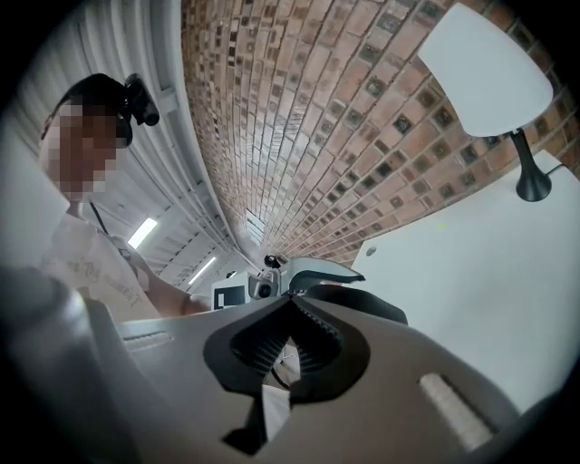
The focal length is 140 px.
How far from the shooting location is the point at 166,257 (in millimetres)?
2559

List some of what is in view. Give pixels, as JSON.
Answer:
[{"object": "case", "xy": [367, 304]}]

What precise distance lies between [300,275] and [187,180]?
2007mm

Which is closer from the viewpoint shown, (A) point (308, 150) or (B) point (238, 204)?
(A) point (308, 150)

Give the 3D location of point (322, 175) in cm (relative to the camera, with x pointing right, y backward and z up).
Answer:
(12.8, -56.6, 23.6)

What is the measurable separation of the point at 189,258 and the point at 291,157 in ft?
13.71

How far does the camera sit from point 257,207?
4.180 ft

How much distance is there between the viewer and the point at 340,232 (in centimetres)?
76.1

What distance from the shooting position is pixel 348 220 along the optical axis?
65.7 centimetres

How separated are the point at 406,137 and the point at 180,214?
3.00 metres

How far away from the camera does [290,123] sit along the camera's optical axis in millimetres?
465

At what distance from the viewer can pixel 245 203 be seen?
140.9cm

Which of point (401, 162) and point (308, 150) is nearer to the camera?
point (401, 162)

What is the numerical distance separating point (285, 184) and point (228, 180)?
797mm

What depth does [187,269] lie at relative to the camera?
11.201ft

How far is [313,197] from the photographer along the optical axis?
0.70 metres

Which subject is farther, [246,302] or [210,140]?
[210,140]

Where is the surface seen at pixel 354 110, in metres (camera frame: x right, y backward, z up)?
(0.182, -0.305, 0.350)
